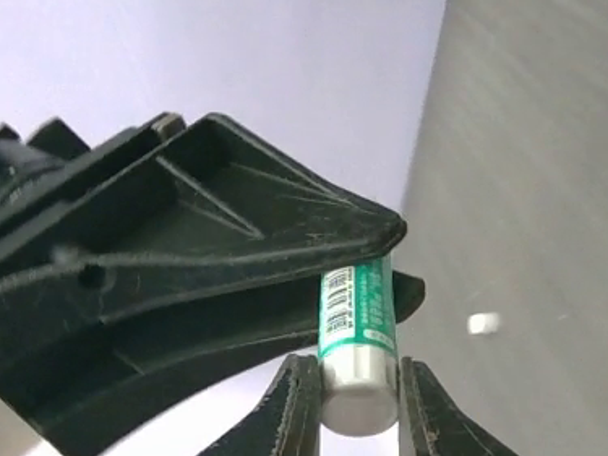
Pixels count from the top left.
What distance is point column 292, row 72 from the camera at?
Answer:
78.7 centimeters
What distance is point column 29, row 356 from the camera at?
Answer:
18.2 centimeters
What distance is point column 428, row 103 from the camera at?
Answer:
73.5 centimeters
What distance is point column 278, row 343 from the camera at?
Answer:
18.0 centimeters
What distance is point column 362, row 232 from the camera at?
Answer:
15.7 centimeters
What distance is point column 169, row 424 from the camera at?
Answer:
92.5 centimeters
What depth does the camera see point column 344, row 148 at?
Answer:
85.9 centimeters
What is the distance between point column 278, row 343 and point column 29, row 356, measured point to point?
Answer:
6.8 centimeters
